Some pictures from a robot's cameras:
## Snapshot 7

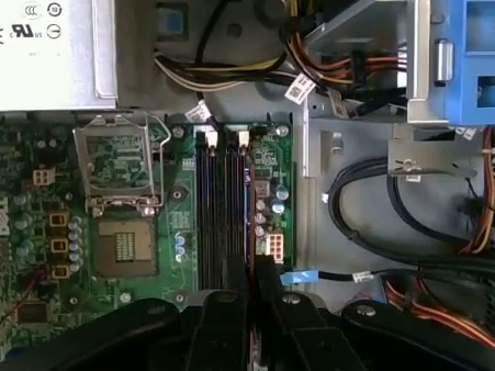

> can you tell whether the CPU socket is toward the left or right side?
left
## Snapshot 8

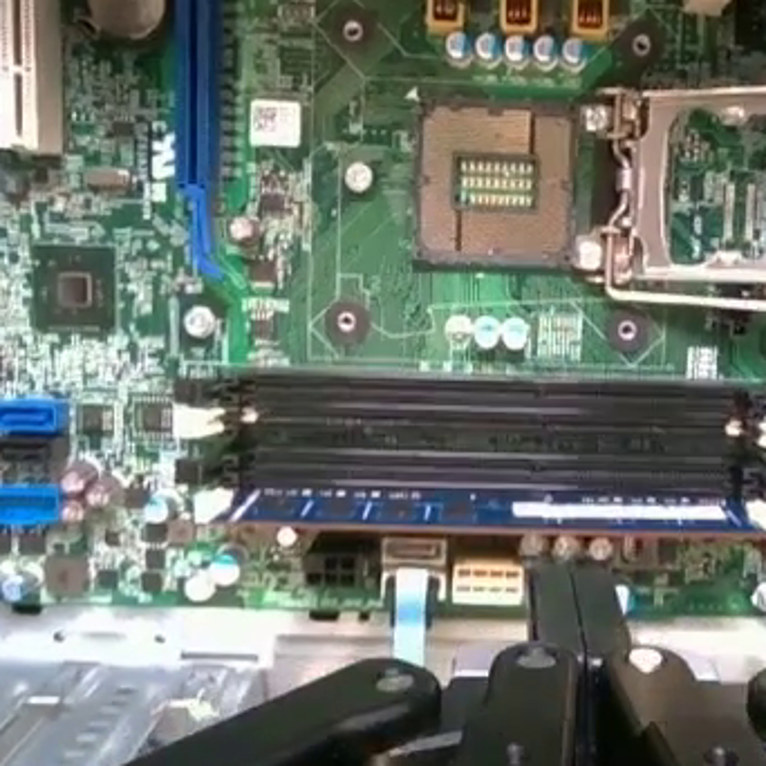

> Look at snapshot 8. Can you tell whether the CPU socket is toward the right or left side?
right
